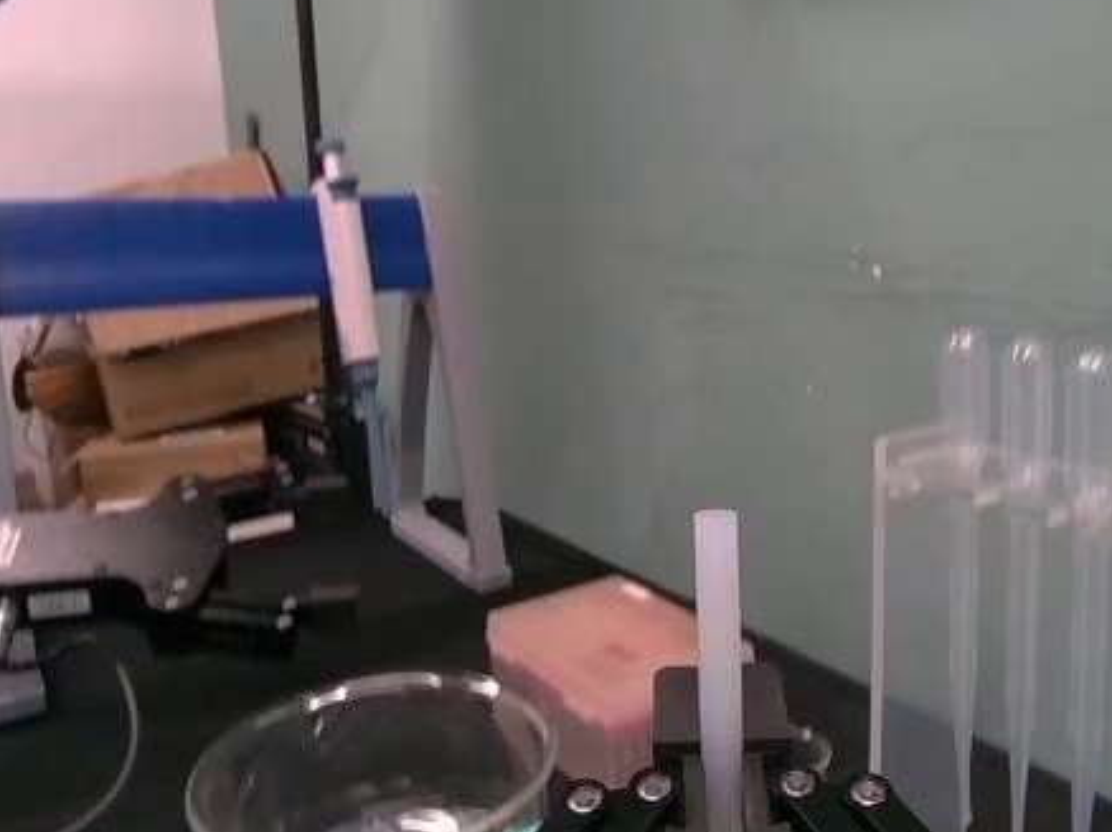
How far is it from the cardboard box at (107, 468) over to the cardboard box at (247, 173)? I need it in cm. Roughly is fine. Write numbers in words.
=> fifty-four centimetres
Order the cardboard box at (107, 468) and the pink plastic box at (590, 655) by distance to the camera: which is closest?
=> the pink plastic box
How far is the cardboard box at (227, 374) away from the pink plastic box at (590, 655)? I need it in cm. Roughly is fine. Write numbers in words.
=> one hundred fifty-five centimetres
